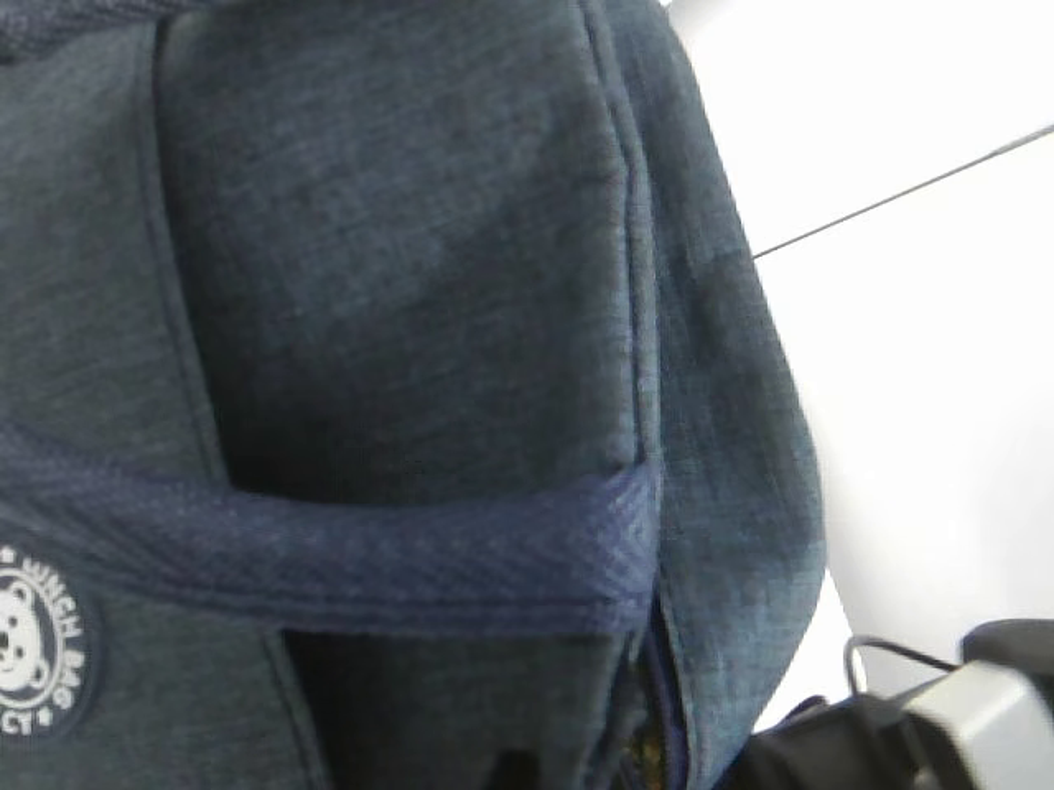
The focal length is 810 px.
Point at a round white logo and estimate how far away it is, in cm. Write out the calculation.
Location: (45, 657)
Opposite edges: (46, 565), (46, 734)
Apparent size = 734 - 565 = 169 px
True size: about 3.1 cm
Distance from the camera = focal length * true size / apparent size = 810 * 3.1 / 169 = 14.9 cm
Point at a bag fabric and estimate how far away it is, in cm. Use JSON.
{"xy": [407, 468], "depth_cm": 13.0}
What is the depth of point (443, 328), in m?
0.126
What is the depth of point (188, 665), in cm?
14.0
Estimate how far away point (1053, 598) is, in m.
0.670
